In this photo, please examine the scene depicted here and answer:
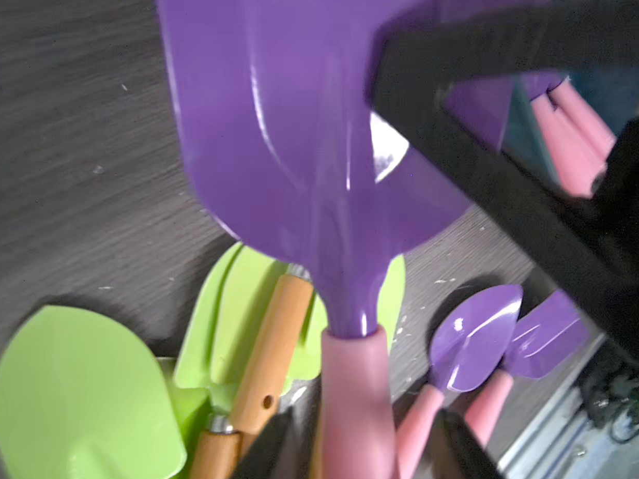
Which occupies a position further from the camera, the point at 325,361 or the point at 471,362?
the point at 471,362

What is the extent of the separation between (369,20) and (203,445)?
0.199m

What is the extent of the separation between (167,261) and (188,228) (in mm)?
20

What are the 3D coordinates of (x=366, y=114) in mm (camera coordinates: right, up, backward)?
(11, 25, -74)

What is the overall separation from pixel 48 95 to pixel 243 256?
0.114 meters

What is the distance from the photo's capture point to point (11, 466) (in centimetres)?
17.2

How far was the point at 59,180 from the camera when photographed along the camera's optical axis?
0.182m

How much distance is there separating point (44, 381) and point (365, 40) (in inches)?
7.76

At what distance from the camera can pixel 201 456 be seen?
0.187 m

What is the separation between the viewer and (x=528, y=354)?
298 mm

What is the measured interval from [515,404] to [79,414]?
1.097ft

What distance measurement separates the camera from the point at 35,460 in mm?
172

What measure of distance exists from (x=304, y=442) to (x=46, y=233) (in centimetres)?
18.2

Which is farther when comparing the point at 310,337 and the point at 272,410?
the point at 310,337

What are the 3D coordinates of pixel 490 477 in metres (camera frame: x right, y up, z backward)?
(0.034, -0.045, -0.066)

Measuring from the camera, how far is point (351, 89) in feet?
0.235

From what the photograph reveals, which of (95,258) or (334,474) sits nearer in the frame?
(334,474)

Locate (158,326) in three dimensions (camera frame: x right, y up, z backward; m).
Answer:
(-0.085, -0.044, -0.199)

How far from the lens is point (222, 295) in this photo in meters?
0.196

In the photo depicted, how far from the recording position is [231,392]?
19.9cm

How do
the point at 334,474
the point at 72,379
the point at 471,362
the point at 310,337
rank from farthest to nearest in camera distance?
the point at 471,362, the point at 310,337, the point at 72,379, the point at 334,474

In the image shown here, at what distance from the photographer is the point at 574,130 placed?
0.282 m

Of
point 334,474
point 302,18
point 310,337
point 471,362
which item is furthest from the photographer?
point 471,362
